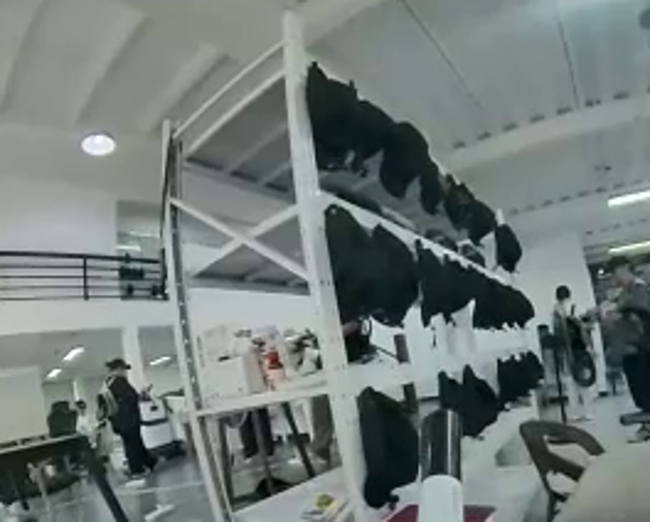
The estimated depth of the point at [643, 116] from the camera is 7.6 ft.
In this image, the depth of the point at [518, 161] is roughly 10.9 ft.
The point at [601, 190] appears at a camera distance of 12.4 ft.
